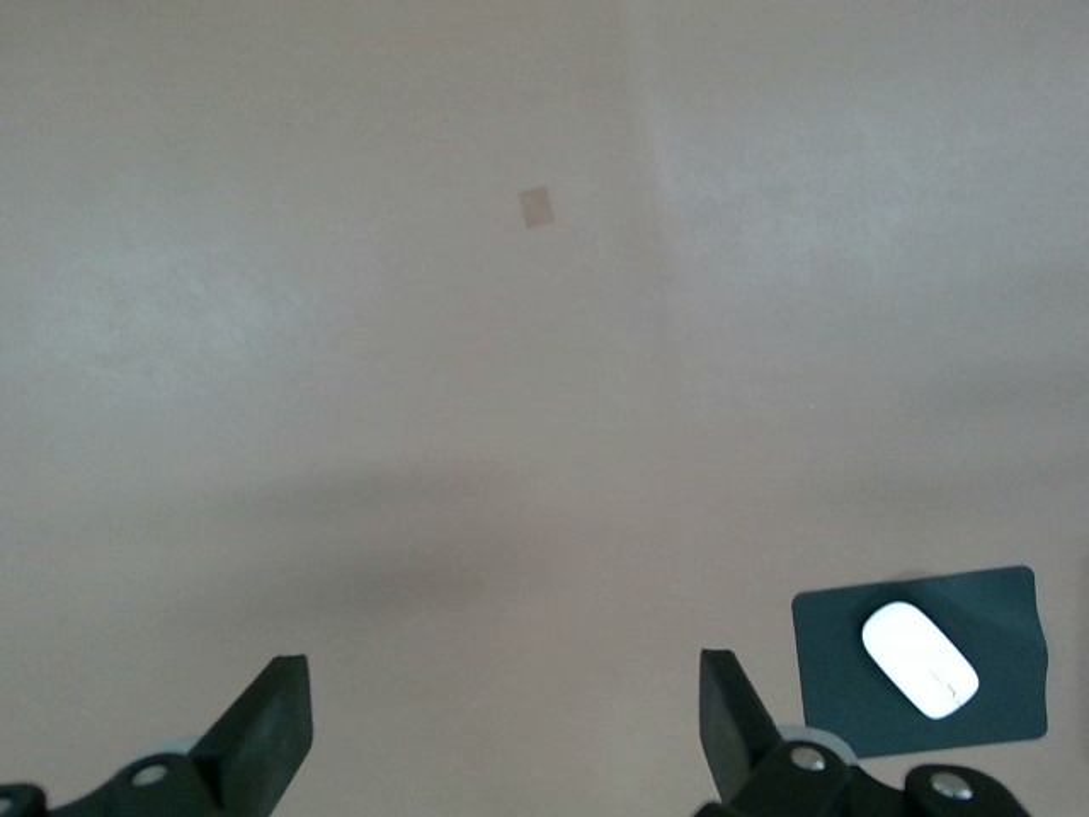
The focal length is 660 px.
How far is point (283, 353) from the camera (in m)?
0.56
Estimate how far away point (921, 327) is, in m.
0.54
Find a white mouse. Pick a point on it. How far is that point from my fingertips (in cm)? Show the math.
Where the fingertips would meet: at (508, 665), depth ≈ 16.4 cm
White mouse: at (906, 642), depth ≈ 54.6 cm
Forward = object depth - fingertip depth = 54.6 - 16.4 = 38.2 cm
Right of the fingertips ≈ 30.8 cm
Down from the fingertips ≈ 12.7 cm
Straight-line distance = √(forward² + right² + down²) = √(38.2² + 30.8² + 12.7²) = 50.7 cm
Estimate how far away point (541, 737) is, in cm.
59.1
